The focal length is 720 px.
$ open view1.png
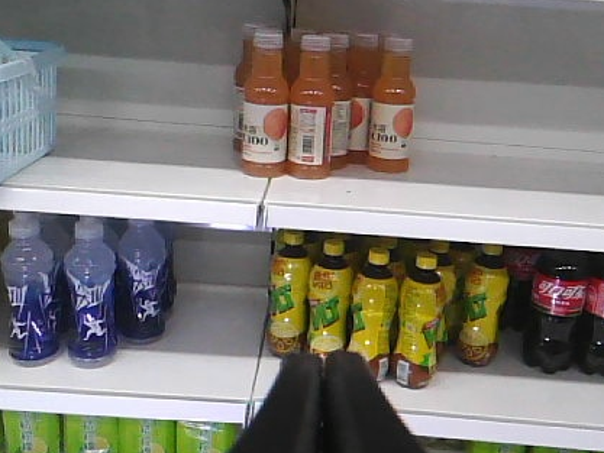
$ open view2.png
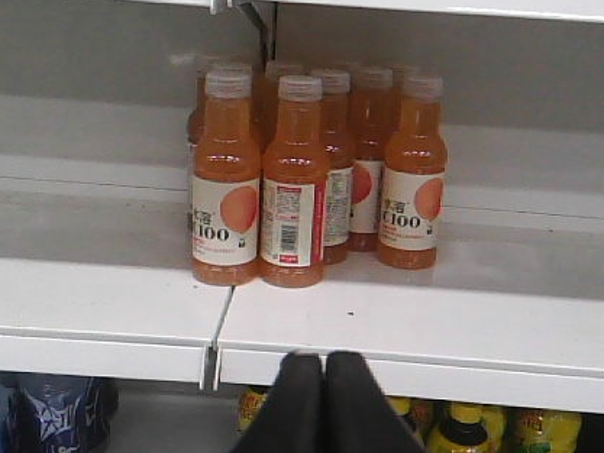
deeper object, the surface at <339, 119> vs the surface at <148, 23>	the surface at <148, 23>
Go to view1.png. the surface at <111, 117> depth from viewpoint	1.181 m
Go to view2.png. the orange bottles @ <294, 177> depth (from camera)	0.645 m
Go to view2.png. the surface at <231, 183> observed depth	0.642 m
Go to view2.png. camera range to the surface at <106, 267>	0.706 m
